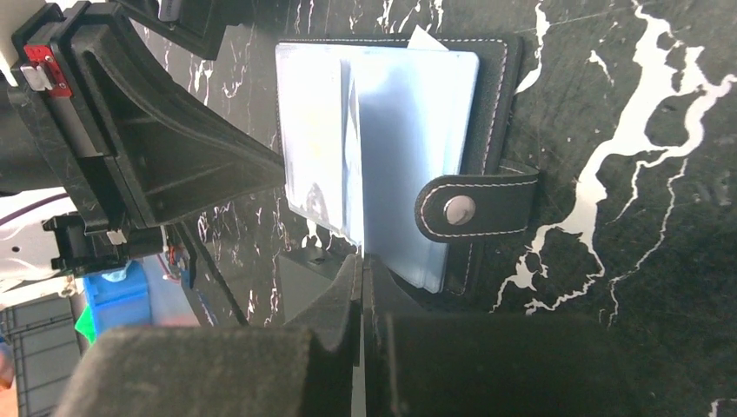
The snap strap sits 11.5 centimetres from the camera.
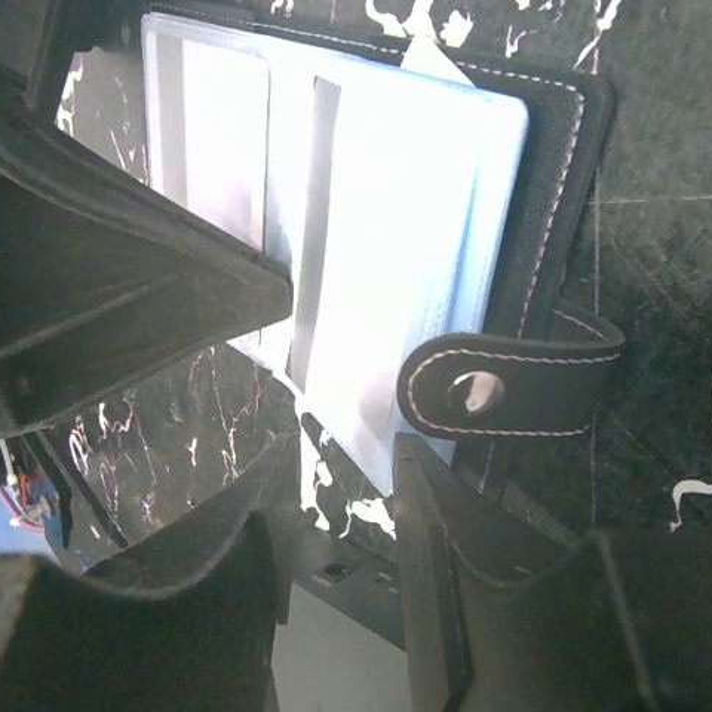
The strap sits 11.7 centimetres from the camera.
